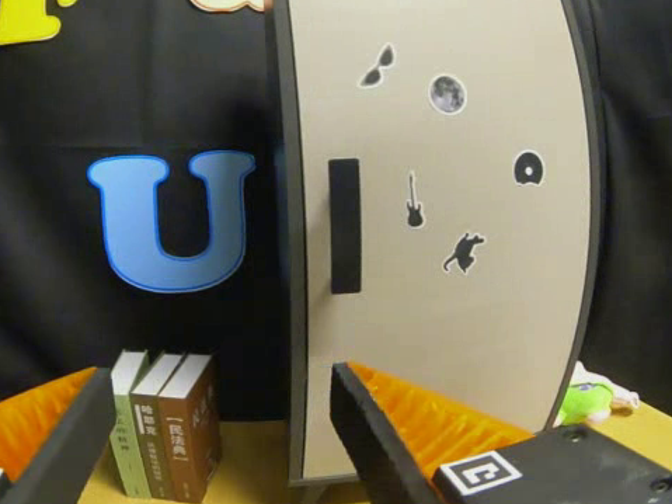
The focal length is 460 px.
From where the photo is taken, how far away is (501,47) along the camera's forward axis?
1.441 ft

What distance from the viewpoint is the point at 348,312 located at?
1.578ft

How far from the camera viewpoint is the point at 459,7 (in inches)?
16.66

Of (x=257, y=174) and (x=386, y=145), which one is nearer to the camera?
(x=386, y=145)

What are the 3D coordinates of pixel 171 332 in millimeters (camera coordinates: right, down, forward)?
(-328, 200, 881)

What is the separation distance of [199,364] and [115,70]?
657mm

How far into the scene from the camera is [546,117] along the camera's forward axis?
46.4 centimetres

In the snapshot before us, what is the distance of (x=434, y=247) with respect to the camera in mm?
476

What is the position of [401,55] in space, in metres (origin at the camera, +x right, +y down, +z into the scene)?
(0.079, -0.225, 0.427)

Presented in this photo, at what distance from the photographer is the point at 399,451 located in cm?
10.6

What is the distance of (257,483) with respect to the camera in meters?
0.687

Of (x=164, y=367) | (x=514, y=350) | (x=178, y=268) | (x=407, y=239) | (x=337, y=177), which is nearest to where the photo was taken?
(x=337, y=177)

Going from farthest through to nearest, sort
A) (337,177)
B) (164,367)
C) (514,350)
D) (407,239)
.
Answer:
(164,367)
(514,350)
(407,239)
(337,177)

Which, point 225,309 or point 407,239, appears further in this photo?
point 225,309

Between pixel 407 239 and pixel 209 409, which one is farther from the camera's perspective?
pixel 209 409

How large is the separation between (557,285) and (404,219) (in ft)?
0.767

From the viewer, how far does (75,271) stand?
79.1 centimetres

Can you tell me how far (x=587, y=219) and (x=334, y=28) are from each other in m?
0.396

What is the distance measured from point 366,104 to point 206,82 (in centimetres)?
51.3

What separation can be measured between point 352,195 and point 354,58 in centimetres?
16.2

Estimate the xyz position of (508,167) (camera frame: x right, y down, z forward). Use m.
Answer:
(0.197, -0.094, 0.470)

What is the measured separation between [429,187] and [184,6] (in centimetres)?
70.1

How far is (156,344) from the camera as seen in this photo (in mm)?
878
